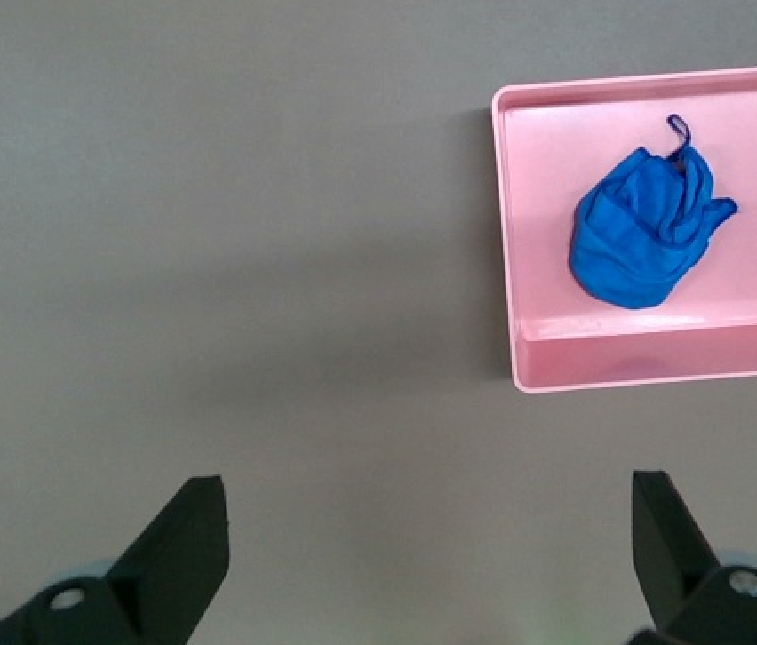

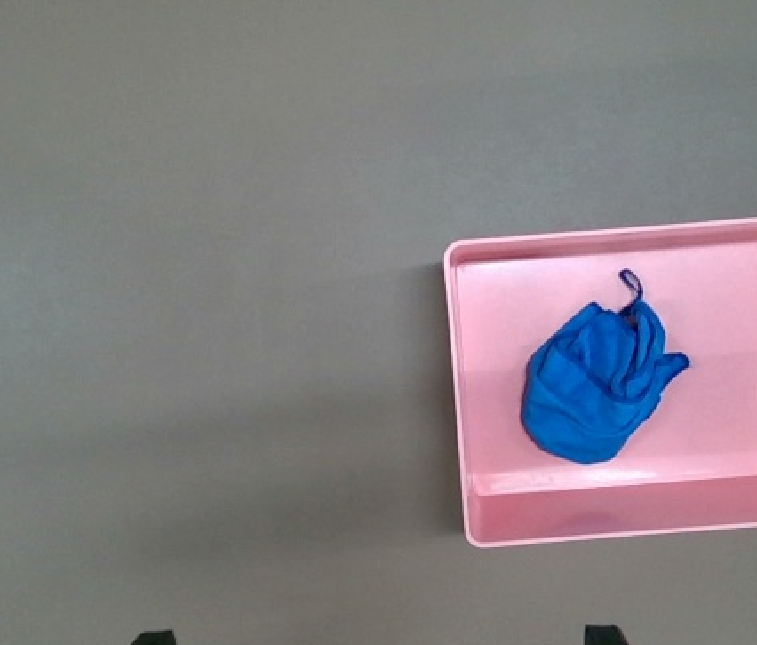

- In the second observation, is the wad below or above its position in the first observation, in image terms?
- below
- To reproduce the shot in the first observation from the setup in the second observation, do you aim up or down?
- down
